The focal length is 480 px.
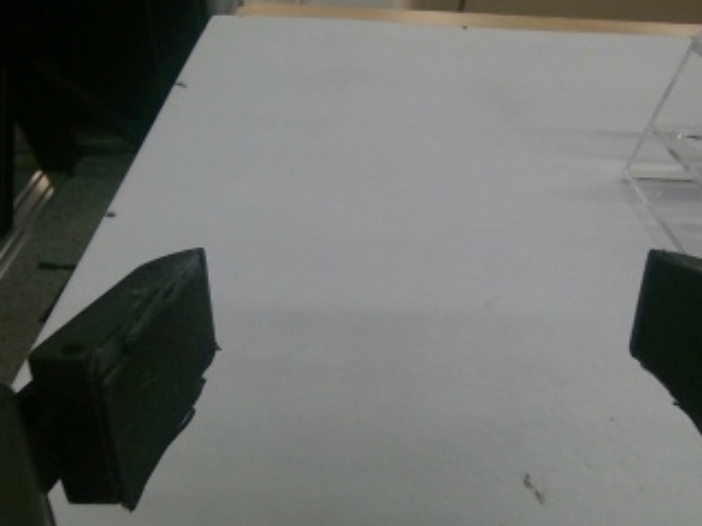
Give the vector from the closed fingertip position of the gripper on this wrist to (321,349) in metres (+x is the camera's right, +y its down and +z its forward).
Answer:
(-0.025, 0.027, 0.049)

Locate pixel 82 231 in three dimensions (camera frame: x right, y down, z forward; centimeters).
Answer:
(-67.4, -8.0, 122.4)

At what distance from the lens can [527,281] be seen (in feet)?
0.610

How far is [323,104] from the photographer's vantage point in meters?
0.283

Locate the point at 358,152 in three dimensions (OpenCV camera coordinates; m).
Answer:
(0.004, -0.057, 0.247)

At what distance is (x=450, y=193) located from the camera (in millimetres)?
225

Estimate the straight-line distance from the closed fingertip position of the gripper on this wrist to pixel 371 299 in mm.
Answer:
67

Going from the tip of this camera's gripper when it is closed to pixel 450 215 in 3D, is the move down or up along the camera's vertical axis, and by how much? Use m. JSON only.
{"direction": "up", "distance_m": 0.023}

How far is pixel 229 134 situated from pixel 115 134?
1.284m

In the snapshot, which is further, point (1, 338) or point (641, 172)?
point (1, 338)

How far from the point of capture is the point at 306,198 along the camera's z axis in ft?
0.715

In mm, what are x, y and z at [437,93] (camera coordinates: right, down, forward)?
(55, -108, 299)

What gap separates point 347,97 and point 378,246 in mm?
132

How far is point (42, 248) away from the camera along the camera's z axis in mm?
1172

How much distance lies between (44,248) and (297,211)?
1.195 m

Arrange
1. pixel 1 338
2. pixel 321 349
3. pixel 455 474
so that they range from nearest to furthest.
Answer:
1. pixel 455 474
2. pixel 321 349
3. pixel 1 338

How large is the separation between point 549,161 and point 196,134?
0.187 m

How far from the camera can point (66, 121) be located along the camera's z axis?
1.278 m

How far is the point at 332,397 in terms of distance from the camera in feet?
0.485

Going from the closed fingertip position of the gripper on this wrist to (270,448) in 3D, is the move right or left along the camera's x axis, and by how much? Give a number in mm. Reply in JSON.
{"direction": "left", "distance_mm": 38}

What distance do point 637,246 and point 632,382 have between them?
0.246 feet

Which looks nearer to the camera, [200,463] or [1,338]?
[200,463]

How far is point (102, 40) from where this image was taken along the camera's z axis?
1.160 meters

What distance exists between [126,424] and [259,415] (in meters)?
0.081

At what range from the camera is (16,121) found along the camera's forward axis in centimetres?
118.9

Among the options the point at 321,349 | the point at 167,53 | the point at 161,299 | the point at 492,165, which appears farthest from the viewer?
the point at 167,53

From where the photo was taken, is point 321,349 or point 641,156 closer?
point 321,349
